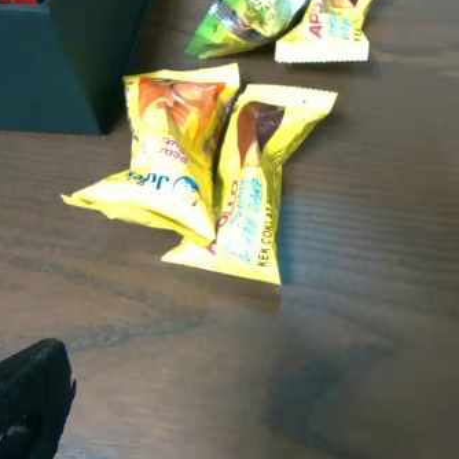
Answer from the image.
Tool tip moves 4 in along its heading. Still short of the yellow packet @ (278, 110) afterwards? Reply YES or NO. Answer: YES
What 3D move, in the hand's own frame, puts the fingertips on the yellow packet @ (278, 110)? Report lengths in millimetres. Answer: left: 1, up: 24, forward: 150
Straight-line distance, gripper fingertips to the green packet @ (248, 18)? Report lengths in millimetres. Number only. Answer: 219
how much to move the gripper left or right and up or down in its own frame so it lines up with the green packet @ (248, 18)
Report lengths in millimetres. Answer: left: 19, up: 65
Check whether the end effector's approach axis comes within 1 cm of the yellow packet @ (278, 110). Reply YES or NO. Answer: NO
